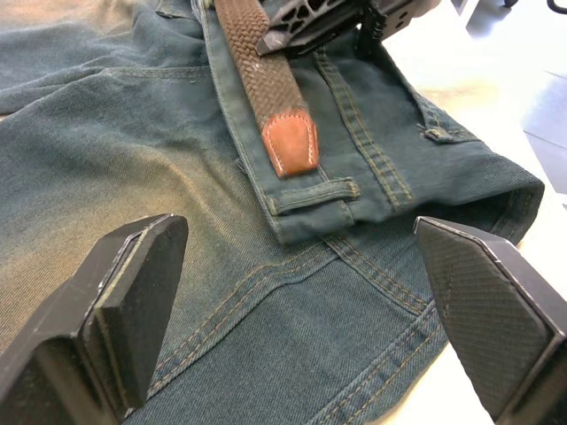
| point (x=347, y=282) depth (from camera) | 18.3cm. |
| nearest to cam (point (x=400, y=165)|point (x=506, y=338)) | Point (x=506, y=338). |
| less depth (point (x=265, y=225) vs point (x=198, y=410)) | Point (x=198, y=410). |
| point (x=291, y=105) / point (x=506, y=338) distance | 17.5cm. |
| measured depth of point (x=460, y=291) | 8.3cm. |
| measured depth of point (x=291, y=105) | 21.3cm. |
